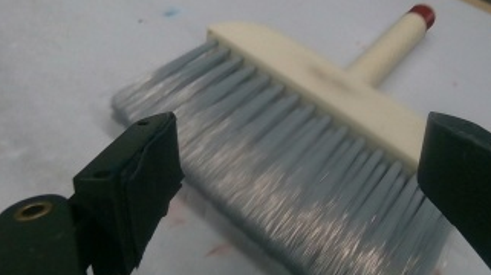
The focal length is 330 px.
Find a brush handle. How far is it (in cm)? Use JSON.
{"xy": [396, 42], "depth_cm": 22.6}
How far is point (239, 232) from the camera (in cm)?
13.6
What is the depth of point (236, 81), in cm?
16.9
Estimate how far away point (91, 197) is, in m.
0.07
